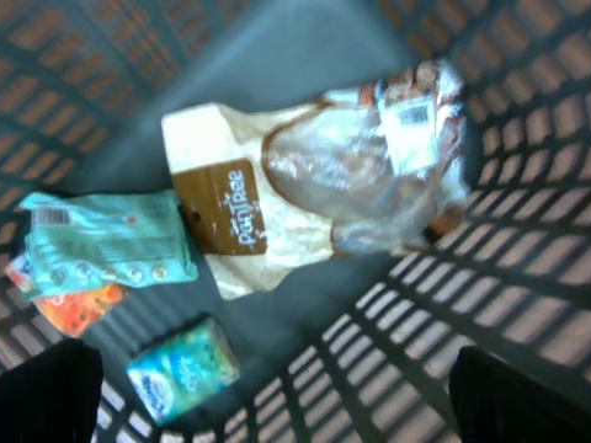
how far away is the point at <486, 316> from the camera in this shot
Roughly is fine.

20 cm

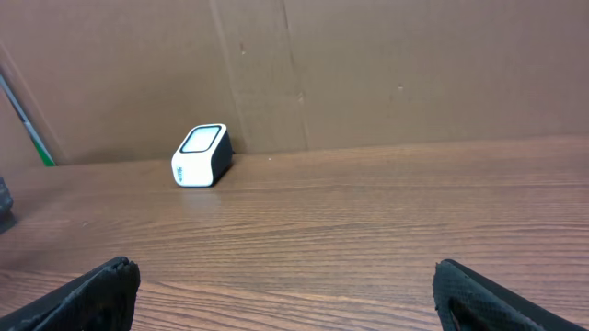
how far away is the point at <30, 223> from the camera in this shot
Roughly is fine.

57 cm

